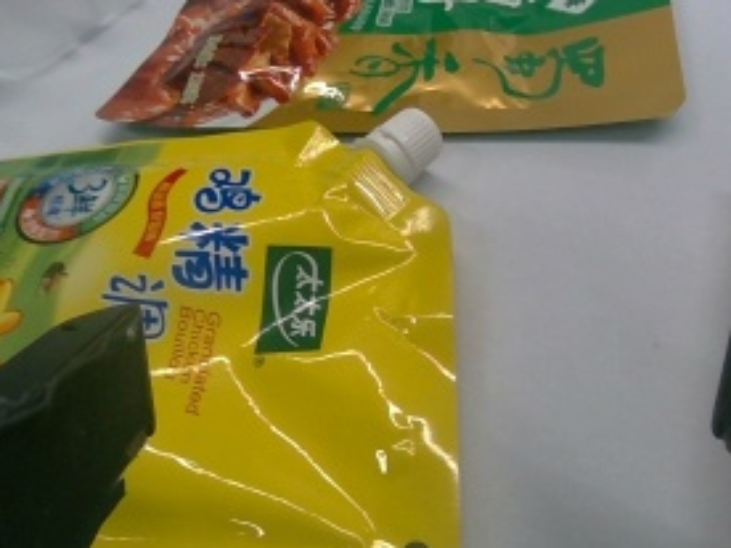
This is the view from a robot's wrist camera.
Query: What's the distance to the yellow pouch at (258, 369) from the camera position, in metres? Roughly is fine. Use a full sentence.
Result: The yellow pouch at (258, 369) appears at a camera distance of 0.15 metres.
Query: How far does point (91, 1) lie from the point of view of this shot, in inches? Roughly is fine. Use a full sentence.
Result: Seen from the camera, point (91, 1) lies at a depth of 12 inches.
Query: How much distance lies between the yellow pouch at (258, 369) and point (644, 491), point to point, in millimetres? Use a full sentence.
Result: The vector from the yellow pouch at (258, 369) to point (644, 491) has a length of 99 millimetres.
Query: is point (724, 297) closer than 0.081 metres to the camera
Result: No
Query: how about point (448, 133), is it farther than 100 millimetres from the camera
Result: Yes
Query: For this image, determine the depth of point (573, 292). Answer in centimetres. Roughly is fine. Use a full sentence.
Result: Along the camera's viewing axis, point (573, 292) is 16 centimetres out.
